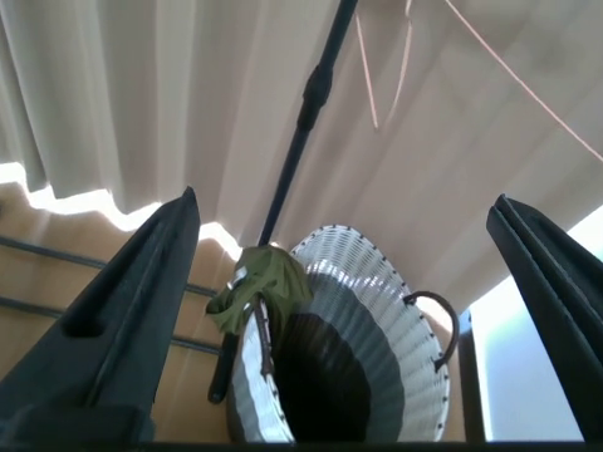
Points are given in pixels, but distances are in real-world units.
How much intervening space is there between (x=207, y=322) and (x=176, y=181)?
15.08 inches

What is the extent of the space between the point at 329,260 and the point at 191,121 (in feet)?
1.467

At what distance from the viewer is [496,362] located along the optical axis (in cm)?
103.6

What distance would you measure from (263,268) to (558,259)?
0.554 metres

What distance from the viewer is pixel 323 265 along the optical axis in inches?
36.68

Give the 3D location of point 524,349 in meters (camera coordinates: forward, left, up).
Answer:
(0.970, -0.545, -0.303)

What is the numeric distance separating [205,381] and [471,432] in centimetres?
69.6

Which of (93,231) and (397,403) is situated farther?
(93,231)

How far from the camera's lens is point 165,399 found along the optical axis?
93.4 centimetres

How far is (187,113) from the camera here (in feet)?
3.033

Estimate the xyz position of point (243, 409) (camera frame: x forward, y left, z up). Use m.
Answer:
(0.774, 0.110, -0.348)

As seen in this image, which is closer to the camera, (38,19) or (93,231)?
(38,19)

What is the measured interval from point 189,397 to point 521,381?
0.787m

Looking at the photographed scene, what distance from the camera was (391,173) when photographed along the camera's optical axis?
1058 mm

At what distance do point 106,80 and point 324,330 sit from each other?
2.414ft

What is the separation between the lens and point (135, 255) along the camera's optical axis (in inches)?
5.76

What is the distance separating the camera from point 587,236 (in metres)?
0.893

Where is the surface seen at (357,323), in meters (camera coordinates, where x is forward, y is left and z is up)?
(0.897, -0.124, -0.214)

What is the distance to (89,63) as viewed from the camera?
83.5cm

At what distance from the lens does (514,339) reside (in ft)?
3.317

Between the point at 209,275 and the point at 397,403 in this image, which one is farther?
the point at 209,275
